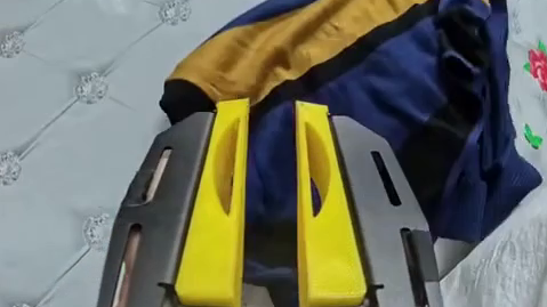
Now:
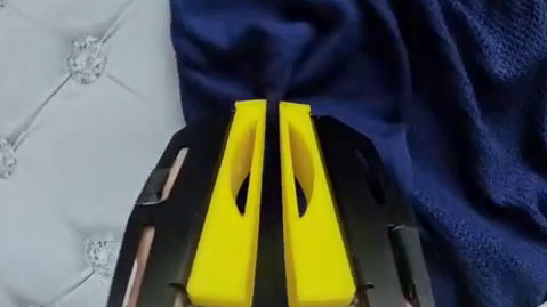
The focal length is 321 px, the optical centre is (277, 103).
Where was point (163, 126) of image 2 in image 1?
[152, 132]
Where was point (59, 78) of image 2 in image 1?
[68, 101]
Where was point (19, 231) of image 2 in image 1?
[17, 230]
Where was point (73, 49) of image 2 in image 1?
[80, 81]
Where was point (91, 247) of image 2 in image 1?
[88, 226]
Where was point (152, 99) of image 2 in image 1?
[142, 111]
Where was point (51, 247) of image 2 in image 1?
[49, 237]
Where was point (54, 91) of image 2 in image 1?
[63, 111]
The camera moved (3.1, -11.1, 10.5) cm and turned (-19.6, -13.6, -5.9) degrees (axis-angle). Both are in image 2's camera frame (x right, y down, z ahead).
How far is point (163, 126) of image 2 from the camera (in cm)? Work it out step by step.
In image 1: (152, 132)
Lens distortion: too large to triangulate
Estimated depth ≈ 21.9 cm
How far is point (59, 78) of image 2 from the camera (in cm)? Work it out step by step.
In image 1: (68, 101)
Lens distortion: too large to triangulate
Estimated depth ≈ 22.3 cm
